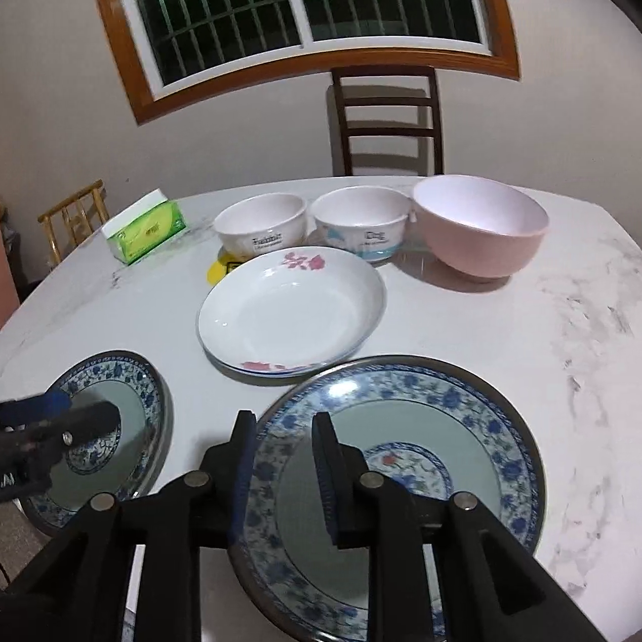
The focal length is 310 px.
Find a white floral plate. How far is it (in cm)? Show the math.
Location: (292, 311)
Edge pixels: (203, 350), (381, 275)
Apparent size = sqrt((381 - 203)^2 + (350 - 275)^2) = 193 px
Physical size: about 16.9 cm
Depth = focal length * physical size / apparent size = 310 * 16.9 / 193 = 27.1 cm
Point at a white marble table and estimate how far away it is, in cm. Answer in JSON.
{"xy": [515, 341], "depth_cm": 21.8}
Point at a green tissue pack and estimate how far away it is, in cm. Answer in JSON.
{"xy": [146, 230], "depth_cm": 47.9}
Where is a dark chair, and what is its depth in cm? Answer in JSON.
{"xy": [392, 132], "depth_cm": 80.1}
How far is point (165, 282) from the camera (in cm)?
40.8
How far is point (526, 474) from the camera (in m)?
0.13
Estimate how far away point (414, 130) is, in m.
0.77
